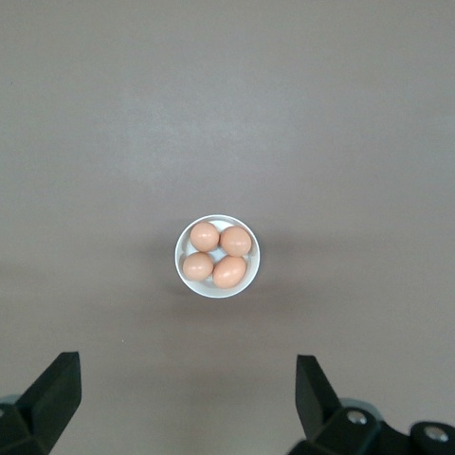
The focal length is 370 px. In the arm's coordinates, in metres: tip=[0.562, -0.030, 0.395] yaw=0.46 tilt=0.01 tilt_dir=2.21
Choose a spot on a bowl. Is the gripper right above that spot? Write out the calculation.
Bowl: at (217, 257)
Spot straight below the gripper: (206, 245)
Offset right in the picture ~ 0.016 m
Offset up in the picture ~ -0.021 m
Picture right, in the arm's axes = (cos(yaw), sin(yaw)) = (cos(0.46), sin(0.46)) = (0.896, 0.444)
Picture up, in the arm's axes = (-sin(yaw), cos(yaw)) = (-0.444, 0.896)
Move = offset right * picture right + offset up * picture up = 0.016 * (0.896, 0.444) + (-0.021) * (-0.444, 0.896) = (0.024, -0.012) m
Goal = tip + move = (0.562, -0.030) + (0.024, -0.012) = (0.586, -0.042) m
Length of the move = sqrt(0.024**2 + (-0.012)**2) = 0.027 m
Lined up (within 0.02 m)? 0.027 >= 0.02, so no
